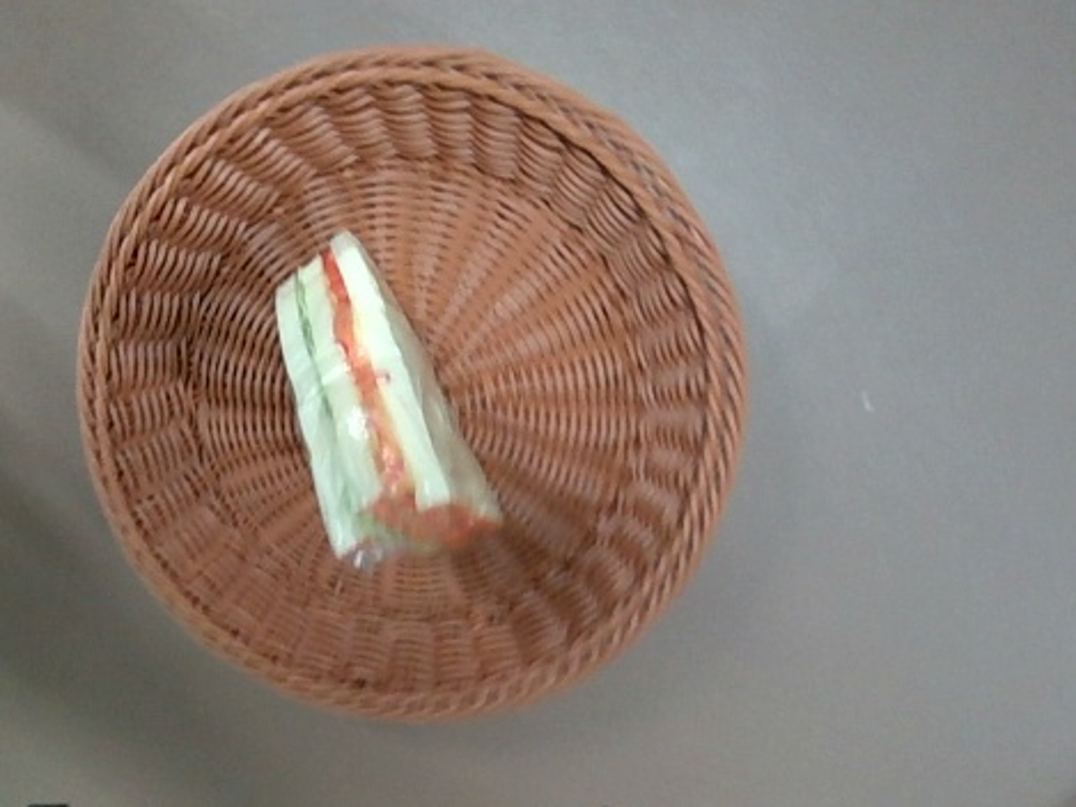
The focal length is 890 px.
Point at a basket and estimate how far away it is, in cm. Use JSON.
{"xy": [588, 386], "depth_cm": 41.2}
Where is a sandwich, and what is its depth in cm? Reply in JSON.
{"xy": [377, 406], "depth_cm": 34.1}
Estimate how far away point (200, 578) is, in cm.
43.8
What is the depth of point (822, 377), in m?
0.412
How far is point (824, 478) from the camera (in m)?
0.426
